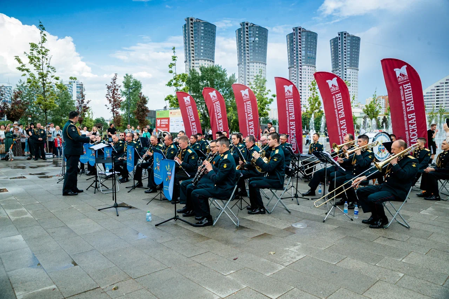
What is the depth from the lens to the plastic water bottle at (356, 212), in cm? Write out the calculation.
Edge pixels: (356, 204), (356, 218)
Physical size across the view: about 29.8 cm
Apparent size = 218 - 204 = 14 px
Focal length: about 280 px
Depth = focal length * physical size / apparent size = 280 * 29.8 / 14 = 596.0 cm
